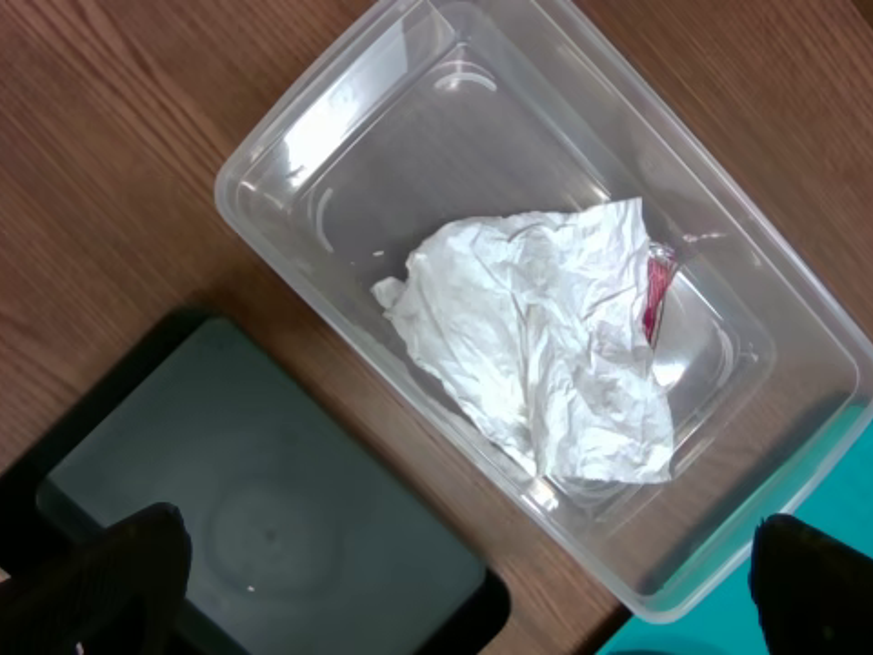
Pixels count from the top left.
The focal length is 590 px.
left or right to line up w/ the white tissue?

Looks like right.

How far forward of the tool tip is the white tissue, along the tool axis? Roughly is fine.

About 0.24 metres.

